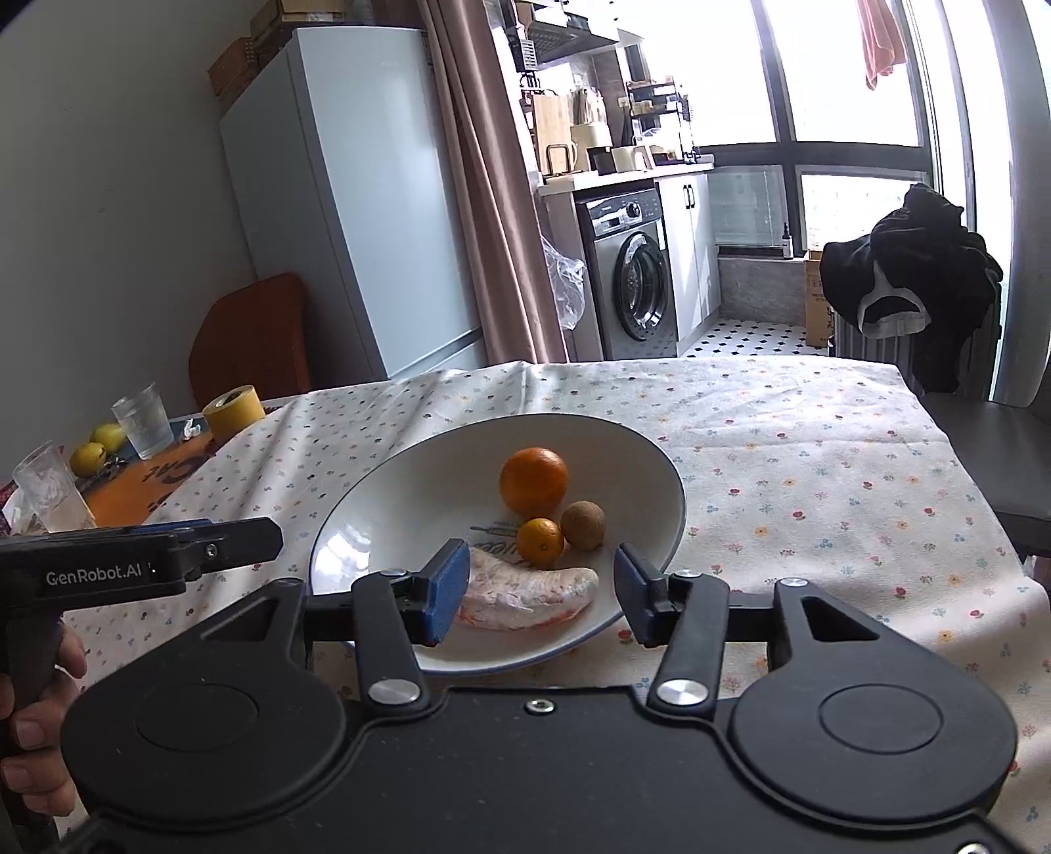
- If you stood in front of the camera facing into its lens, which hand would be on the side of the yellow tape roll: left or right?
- right
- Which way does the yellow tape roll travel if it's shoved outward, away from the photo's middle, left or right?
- left
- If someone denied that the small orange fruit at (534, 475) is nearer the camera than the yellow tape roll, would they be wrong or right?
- wrong
